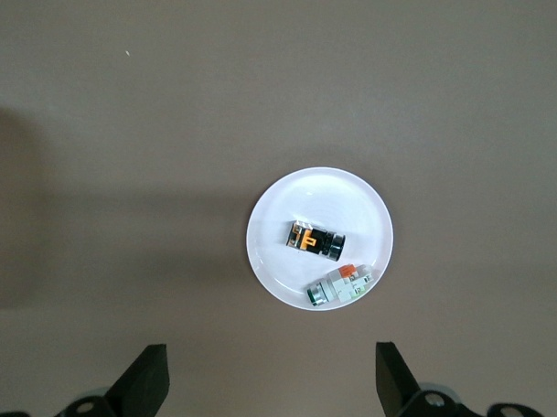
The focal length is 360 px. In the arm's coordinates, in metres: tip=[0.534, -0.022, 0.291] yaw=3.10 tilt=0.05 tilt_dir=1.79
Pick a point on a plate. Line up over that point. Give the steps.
Plate: pixel (330, 198)
Going straight down, the gripper lands at: (281, 231)
Offset right in the picture ≈ 0.062 m
Offset up in the picture ≈ 0.041 m
Picture right, in the arm's axes = (cos(yaw), sin(yaw)) = (cos(3.10), sin(3.10)) = (-0.999, 0.042)
Picture up, in the arm's axes = (-sin(yaw), cos(yaw)) = (-0.042, -0.999)
Move = offset right · picture right + offset up · picture up = 0.062 · (-0.999, 0.042) + 0.041 · (-0.042, -0.999) = (-0.064, -0.038) m
Target = tip + move = (0.534, -0.022) + (-0.064, -0.038) = (0.470, -0.060) m
Distance to move = √((-0.064)² + (-0.038)²) = 0.074 m
Already lined up (within 0.02 m)? 0.074 ≥ 0.02, so no
